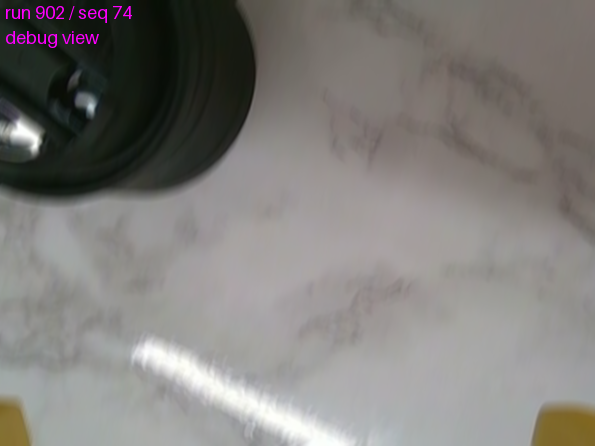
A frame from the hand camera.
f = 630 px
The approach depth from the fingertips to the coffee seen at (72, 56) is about 91 mm.
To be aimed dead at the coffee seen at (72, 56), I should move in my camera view up.
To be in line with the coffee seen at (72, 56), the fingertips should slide 55 mm left.
